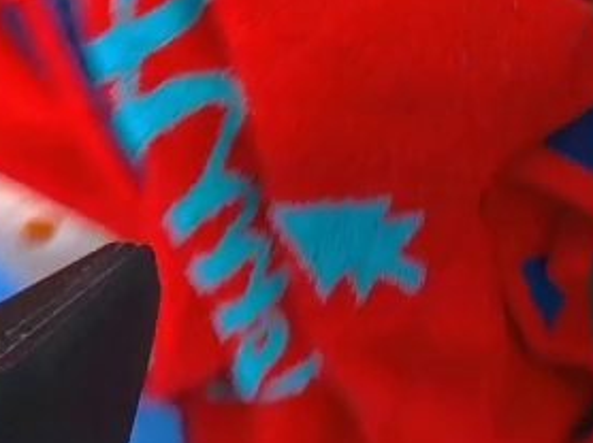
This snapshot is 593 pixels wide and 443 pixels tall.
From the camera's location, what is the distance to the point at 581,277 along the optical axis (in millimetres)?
212

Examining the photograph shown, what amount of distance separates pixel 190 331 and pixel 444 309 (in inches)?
2.39

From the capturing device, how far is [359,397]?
0.662 feet

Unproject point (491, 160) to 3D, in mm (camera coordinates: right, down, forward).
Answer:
(44, -14, 184)

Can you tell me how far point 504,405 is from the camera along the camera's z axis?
0.209m

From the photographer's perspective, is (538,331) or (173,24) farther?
(538,331)

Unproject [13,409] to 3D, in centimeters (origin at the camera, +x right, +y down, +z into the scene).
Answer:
(-3.1, 2.1, 9.7)

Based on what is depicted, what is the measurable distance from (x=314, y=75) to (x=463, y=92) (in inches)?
1.23

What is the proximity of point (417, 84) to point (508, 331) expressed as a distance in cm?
7.6

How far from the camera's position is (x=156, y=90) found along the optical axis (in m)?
0.174

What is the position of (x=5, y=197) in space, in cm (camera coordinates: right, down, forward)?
(-7.2, -0.7, 21.6)

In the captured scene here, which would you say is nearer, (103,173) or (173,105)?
(173,105)

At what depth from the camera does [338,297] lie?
0.189 m

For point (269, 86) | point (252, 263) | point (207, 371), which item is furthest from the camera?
point (207, 371)

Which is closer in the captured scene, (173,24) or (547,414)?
(173,24)

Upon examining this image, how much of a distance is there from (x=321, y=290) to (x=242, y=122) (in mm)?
41

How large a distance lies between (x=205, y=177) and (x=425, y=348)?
0.067 m

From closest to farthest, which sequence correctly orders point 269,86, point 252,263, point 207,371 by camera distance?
1. point 269,86
2. point 252,263
3. point 207,371

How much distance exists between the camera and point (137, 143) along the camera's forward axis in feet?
0.588

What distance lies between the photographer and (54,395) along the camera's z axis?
0.108 m

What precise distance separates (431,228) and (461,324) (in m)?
0.029

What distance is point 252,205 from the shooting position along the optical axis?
18.5 cm

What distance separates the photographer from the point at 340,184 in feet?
0.583
